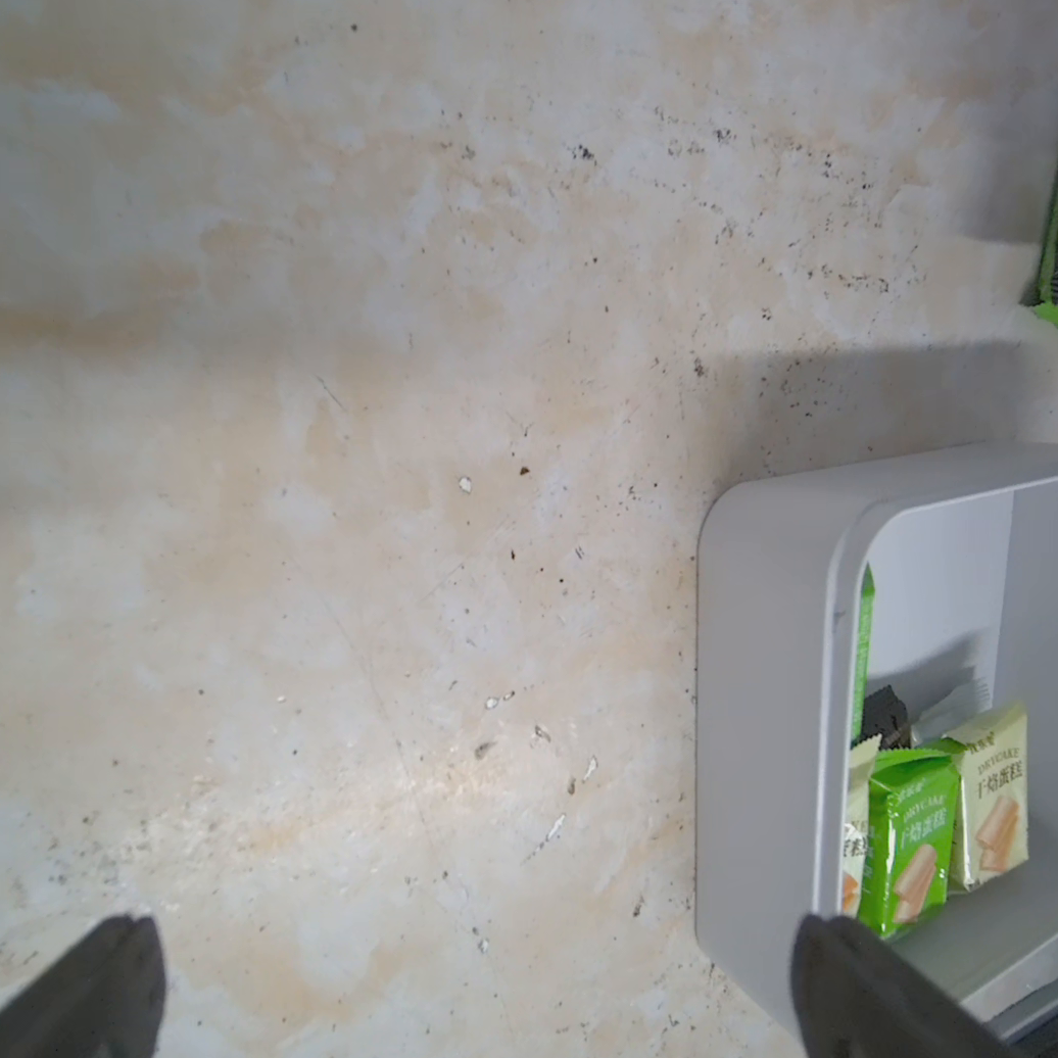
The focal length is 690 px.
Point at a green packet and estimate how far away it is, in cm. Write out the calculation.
Pixel: (914, 781)
Endpoints: (902, 930), (917, 749)
Size in pixels = sqrt((917 - 902)**2 + (930 - 749)**2) = 182 px
True size ~ 6.8 cm
Distance = focal length * true size / size in pixels = 690 * 6.8 / 182 = 25.8 cm
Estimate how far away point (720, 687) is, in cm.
23.7
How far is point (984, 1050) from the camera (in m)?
0.065
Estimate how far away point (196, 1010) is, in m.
0.189
